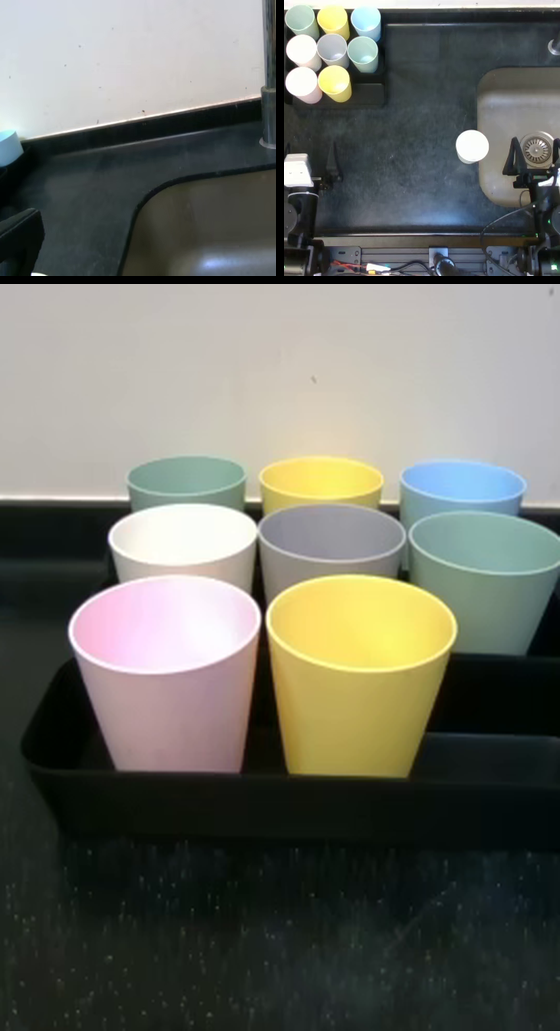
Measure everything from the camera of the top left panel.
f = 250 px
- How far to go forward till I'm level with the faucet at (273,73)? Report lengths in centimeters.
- 26.8 cm forward.
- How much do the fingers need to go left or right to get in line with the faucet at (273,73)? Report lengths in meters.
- About 0.126 m to the right, I think.
